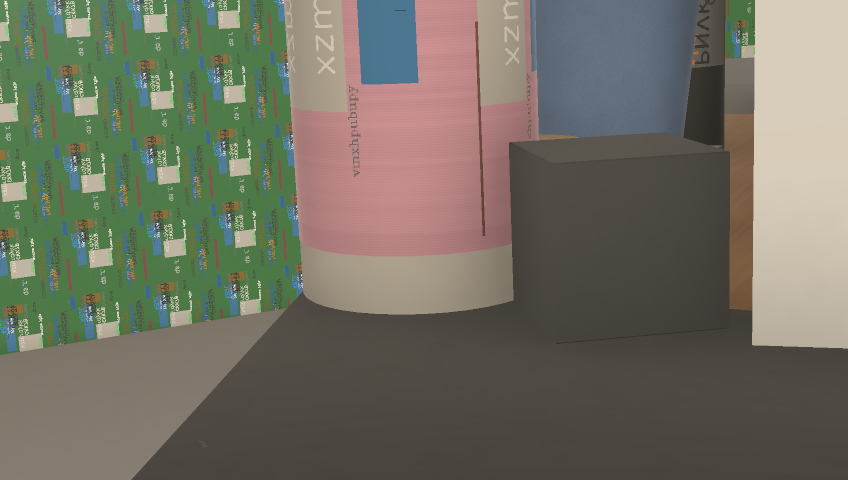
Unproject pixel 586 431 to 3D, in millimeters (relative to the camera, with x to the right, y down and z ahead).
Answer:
(30, 35, 226)

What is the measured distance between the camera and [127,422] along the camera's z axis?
3053 millimetres

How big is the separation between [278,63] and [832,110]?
3768 mm

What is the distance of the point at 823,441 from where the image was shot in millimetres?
216

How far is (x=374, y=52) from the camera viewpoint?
300 mm

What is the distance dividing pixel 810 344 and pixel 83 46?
3.62 metres

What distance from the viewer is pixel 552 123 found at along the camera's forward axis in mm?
469

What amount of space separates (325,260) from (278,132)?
370.8cm

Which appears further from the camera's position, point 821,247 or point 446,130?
point 446,130

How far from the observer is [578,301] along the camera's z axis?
10.99 inches

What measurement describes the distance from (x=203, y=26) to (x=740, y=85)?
3.10 meters

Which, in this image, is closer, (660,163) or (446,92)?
(660,163)

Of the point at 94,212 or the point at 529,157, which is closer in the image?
the point at 529,157

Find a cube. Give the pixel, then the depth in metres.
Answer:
(620,235), 0.278 metres

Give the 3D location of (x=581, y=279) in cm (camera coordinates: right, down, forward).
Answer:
(3.5, 0.9, 27.8)

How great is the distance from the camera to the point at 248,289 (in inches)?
158.39

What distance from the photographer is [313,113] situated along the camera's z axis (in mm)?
313

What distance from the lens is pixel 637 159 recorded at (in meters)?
0.28
